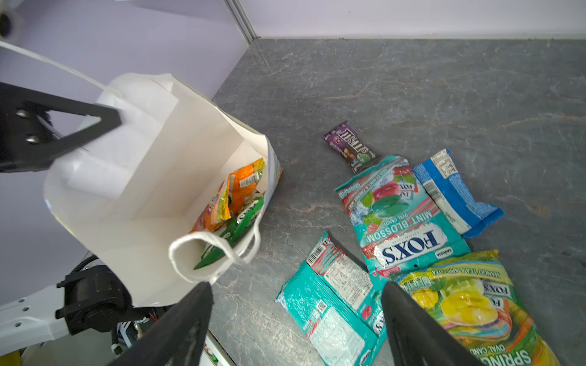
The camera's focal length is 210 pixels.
Q1. Which sideways nudge to the teal packet at pixel column 328, row 296 is the risky one with the green packet at pixel column 233, row 229 nearby, left or right from the camera's view?
A1. left

Q2. If the camera photo were rotated 180 degrees, which side of the green packet at pixel column 233, row 229 would the teal packet at pixel column 328, row 296 appear on: right or left?
A2. left

